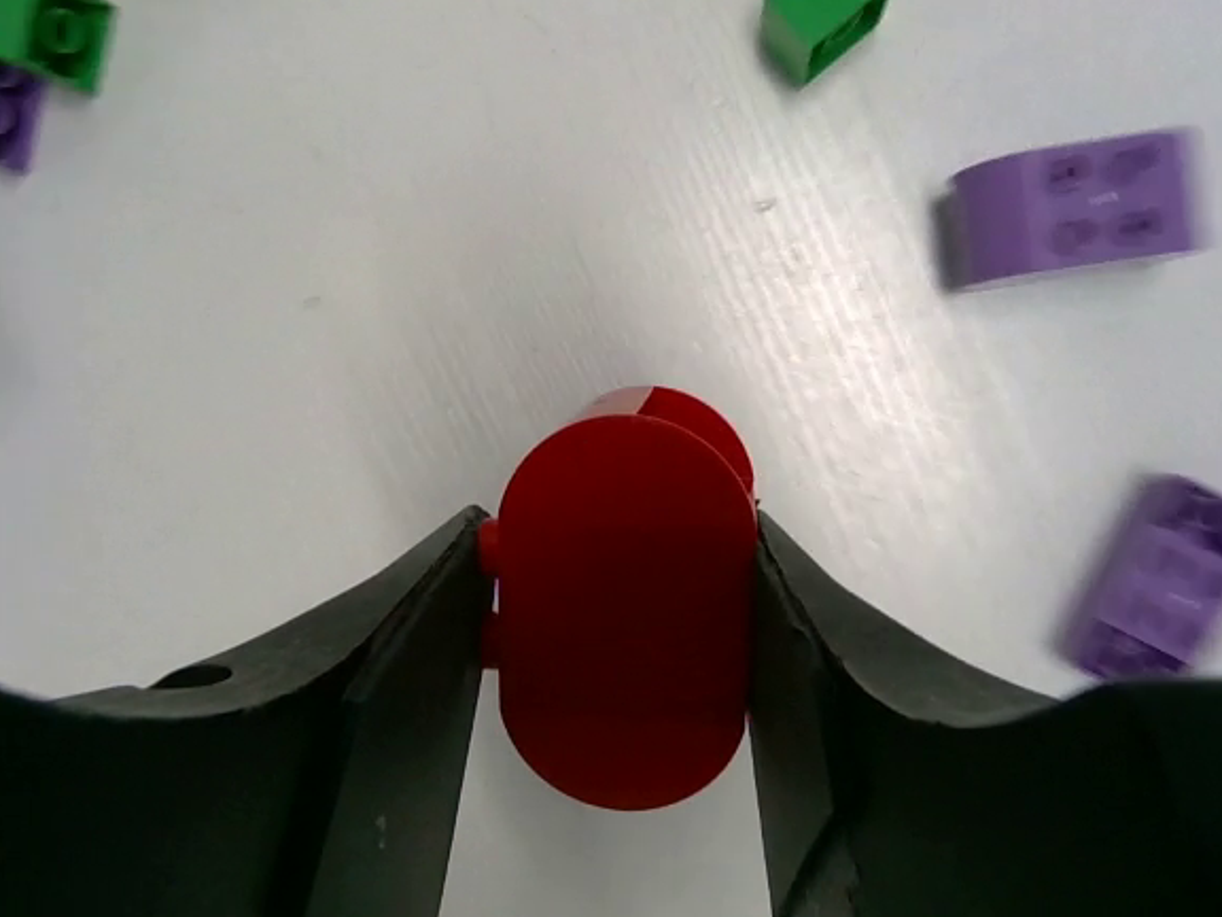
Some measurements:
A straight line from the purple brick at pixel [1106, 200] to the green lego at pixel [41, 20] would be 32 cm long.
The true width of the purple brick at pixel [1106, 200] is 3 cm.
